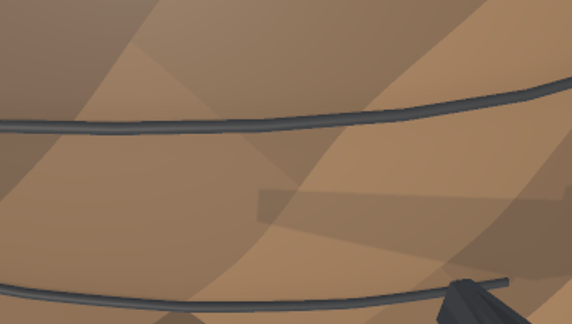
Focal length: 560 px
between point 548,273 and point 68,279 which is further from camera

point 548,273

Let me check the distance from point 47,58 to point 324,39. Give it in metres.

0.060

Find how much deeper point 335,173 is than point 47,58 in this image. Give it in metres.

0.029

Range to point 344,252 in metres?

0.151

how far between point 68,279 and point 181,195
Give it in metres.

0.040

